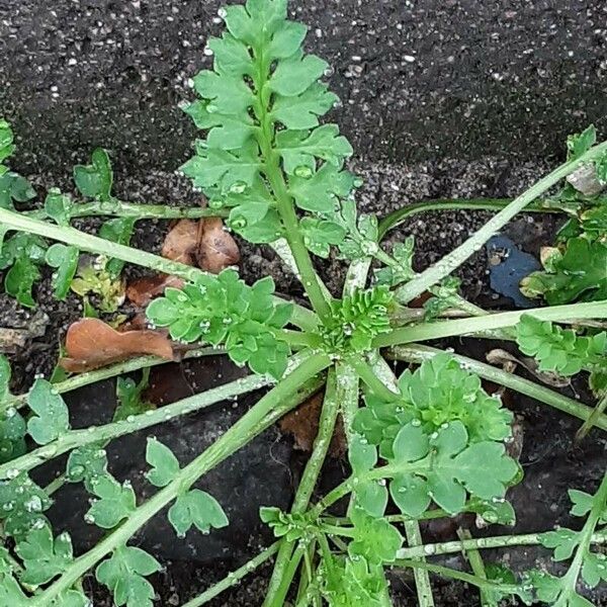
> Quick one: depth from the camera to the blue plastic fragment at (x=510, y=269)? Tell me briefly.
Close to 0.332 m.
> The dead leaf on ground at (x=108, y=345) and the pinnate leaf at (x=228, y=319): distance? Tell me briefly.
Looks like 0.057 m.
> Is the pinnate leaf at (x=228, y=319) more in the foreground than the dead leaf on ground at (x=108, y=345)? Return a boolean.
True
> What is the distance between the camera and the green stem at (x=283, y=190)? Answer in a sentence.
That's 0.269 m.
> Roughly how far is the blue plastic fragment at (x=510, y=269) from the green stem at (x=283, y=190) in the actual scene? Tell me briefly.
Straight line: 0.079 m.
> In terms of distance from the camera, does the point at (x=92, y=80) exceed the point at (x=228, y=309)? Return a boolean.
True
